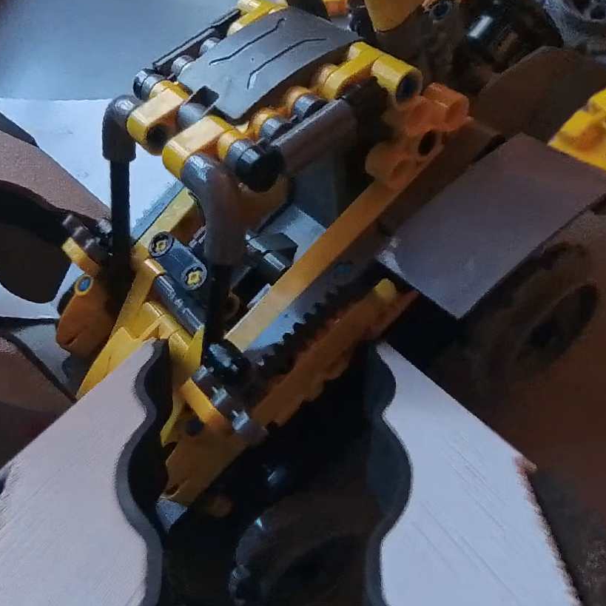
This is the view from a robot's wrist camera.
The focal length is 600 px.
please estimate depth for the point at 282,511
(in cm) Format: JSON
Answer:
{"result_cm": 13.8}
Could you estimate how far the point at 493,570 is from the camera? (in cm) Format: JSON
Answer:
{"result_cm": 7.4}
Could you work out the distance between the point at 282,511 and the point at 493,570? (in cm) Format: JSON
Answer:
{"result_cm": 7.3}
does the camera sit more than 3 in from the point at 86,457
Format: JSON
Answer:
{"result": true}
